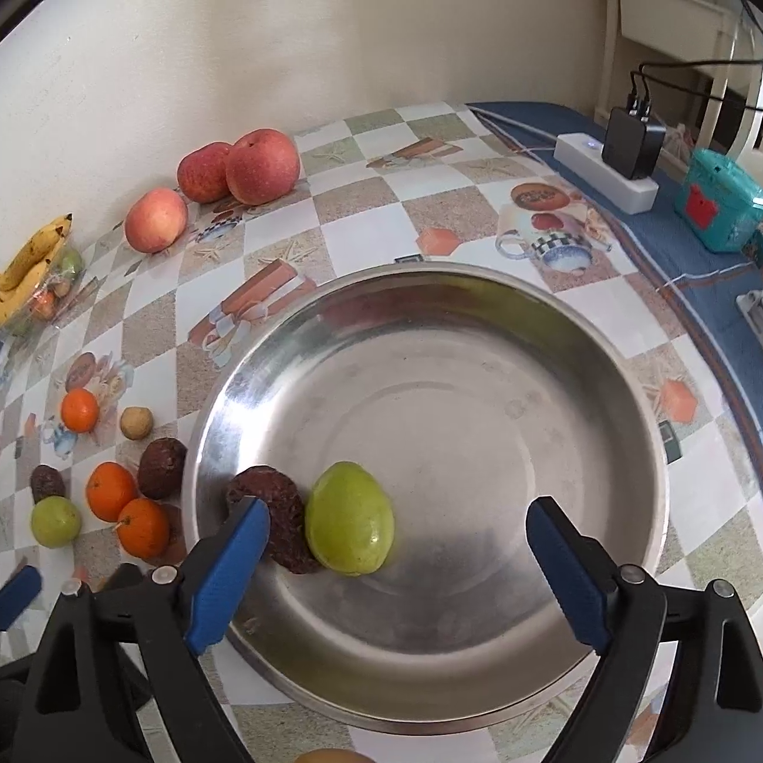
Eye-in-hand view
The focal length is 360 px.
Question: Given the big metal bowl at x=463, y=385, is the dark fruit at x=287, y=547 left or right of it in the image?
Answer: left

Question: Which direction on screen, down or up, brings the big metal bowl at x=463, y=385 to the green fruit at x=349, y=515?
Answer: down

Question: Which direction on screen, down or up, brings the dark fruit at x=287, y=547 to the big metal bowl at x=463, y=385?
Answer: up

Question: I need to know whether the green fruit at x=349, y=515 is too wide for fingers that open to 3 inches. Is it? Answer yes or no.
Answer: no

